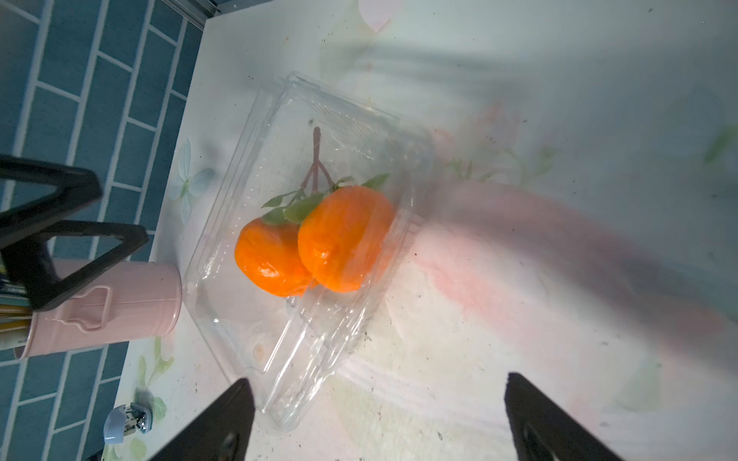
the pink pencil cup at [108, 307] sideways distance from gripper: 28.6 cm to the left
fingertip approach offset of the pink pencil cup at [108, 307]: 15.3 cm
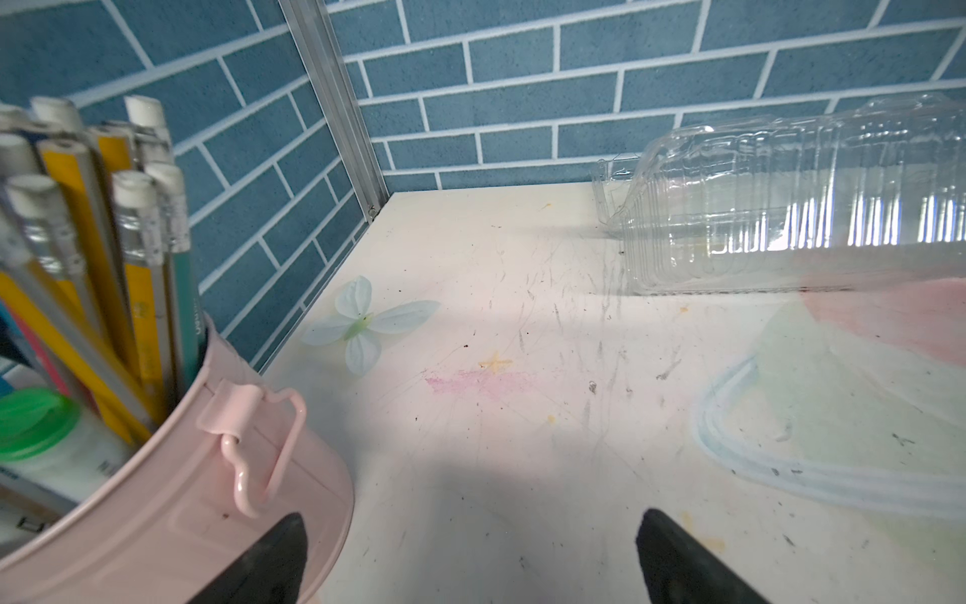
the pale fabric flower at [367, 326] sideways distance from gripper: 8.9 cm to the left
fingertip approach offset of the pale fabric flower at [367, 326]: 18.7 cm
